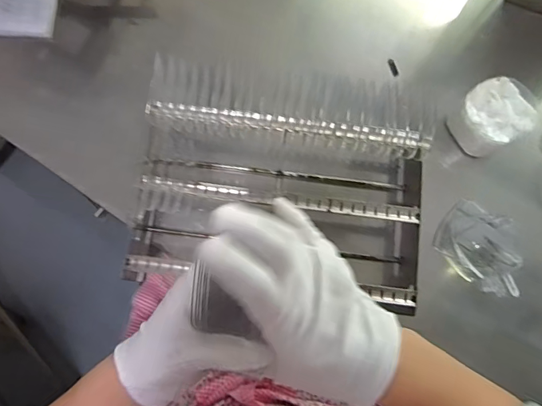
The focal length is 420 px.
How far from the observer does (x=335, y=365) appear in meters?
0.272

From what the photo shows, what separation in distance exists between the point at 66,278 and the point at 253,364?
48.12 inches

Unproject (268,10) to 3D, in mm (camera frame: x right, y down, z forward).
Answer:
(-6, -471, 1036)

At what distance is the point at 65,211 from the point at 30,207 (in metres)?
0.102

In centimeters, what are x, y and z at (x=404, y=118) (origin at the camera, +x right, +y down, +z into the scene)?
(21.8, -13.9, 70.8)

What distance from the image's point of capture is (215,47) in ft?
2.932

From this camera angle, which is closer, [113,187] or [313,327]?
[313,327]

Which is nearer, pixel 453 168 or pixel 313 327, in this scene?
pixel 313 327

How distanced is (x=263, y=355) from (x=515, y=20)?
0.575 metres

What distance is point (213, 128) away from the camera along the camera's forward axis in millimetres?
539

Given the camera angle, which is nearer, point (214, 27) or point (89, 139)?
point (89, 139)

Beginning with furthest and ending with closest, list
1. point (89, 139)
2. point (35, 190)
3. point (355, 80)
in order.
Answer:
point (35, 190) > point (355, 80) > point (89, 139)

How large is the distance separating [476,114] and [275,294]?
369mm

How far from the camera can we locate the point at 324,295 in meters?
0.283

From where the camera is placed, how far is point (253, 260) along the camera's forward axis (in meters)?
0.261

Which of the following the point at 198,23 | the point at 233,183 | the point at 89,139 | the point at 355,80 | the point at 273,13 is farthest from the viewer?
the point at 273,13

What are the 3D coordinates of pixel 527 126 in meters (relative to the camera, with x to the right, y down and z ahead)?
(0.289, -0.086, 0.496)

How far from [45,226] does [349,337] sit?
4.208ft

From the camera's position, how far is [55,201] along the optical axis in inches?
52.07

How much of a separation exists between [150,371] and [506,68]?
0.639 m

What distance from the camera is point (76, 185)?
0.515 metres

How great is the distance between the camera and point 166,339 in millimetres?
291

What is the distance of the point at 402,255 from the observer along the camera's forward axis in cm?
50.9
